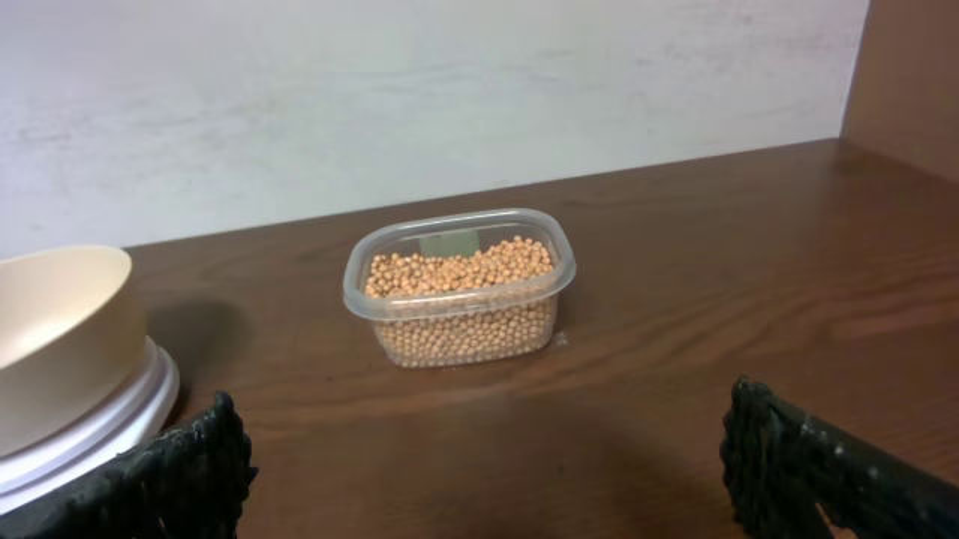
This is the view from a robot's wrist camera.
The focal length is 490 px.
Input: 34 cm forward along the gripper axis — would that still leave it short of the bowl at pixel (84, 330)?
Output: nope
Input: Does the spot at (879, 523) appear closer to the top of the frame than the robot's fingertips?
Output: nope
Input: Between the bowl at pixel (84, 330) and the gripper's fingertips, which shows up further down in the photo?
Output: the gripper's fingertips
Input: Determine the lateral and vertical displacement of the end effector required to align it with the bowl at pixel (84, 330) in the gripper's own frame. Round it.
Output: left 9 in, down 3 in
